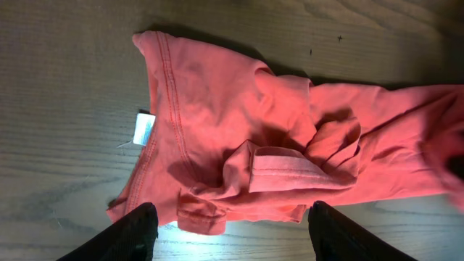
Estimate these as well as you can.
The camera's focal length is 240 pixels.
What is the vector from the point where the gripper's fingertips close together to the small white tag? Camera axes: x right, y down, z forward. Unit: m.
=> -0.086, -0.045, 0.138
